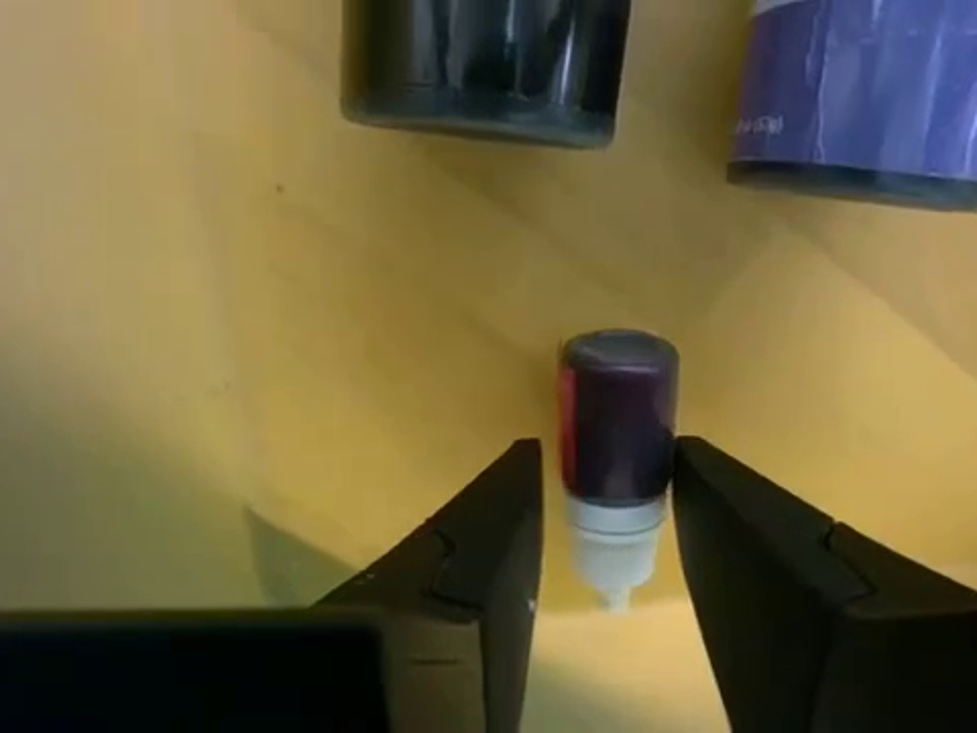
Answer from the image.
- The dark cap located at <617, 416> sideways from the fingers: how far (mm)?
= left: 2
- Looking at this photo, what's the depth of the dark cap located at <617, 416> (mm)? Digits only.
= 100
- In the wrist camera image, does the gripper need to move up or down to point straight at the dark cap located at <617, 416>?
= up
